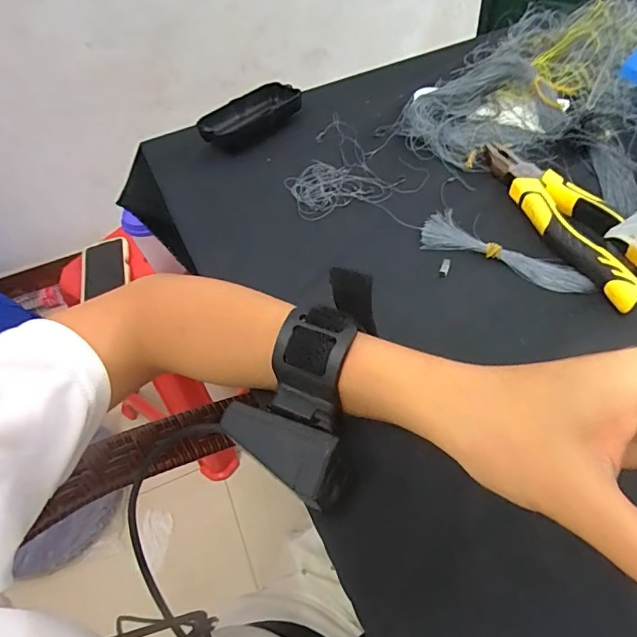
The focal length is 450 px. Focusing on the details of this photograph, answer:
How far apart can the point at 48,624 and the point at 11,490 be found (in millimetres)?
65

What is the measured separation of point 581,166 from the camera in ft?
1.261

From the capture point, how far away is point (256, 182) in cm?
41.5

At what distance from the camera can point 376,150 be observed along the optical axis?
0.439m

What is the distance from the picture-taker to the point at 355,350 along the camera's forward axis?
207 millimetres

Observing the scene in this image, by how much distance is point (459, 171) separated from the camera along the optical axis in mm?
398

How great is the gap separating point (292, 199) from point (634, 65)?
1.100ft

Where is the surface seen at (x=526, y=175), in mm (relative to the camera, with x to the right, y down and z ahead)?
(166, -114, 365)

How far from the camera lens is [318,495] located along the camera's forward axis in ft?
0.648

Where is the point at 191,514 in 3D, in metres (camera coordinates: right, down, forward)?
(-0.285, 0.441, 0.994)

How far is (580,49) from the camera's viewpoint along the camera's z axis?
0.452 m

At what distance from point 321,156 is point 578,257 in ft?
0.780

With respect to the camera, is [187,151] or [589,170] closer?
[589,170]

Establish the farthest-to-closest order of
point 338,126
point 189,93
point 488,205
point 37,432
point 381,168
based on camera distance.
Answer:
point 189,93
point 338,126
point 381,168
point 488,205
point 37,432

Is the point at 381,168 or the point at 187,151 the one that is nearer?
the point at 381,168

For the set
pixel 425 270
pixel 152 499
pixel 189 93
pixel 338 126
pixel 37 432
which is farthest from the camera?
pixel 189 93

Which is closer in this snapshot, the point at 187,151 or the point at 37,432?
the point at 37,432

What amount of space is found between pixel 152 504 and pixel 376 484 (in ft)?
3.039

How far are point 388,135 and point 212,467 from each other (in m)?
0.847

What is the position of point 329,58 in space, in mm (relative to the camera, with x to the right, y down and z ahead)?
(32, -735, 1312)

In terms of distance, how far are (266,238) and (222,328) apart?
0.177 m

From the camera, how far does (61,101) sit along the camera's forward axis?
117.7cm

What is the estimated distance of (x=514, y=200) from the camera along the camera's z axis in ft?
1.194
